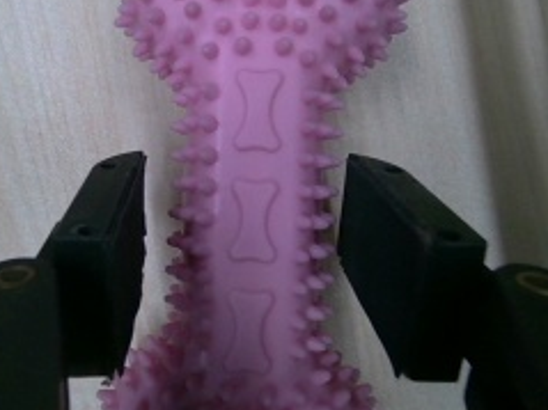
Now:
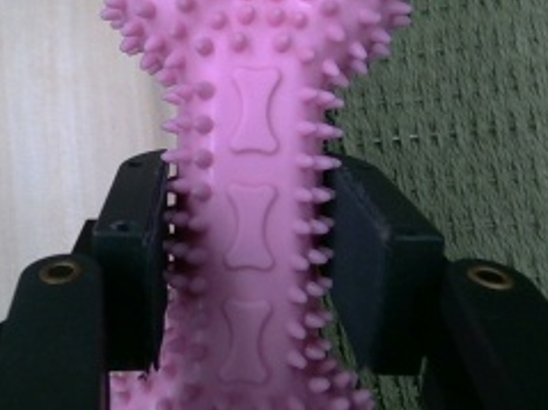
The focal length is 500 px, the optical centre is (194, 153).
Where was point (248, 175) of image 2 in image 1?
moved
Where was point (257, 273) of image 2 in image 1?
moved
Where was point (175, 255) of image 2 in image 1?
on the gripper
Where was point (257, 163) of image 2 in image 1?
moved
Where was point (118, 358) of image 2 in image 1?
on the gripper
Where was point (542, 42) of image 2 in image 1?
out of view
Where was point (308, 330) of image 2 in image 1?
on the gripper
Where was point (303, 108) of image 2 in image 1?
moved
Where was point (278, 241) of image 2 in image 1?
moved
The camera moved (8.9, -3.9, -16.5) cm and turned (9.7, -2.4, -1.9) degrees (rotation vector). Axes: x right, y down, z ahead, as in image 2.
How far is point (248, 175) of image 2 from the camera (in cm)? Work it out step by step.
Match in image 1: it moved, so can't triangulate
Depth ≈ 7.6 cm
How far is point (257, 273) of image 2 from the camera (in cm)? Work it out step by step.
Match in image 1: it moved, so can't triangulate
Depth ≈ 7.5 cm
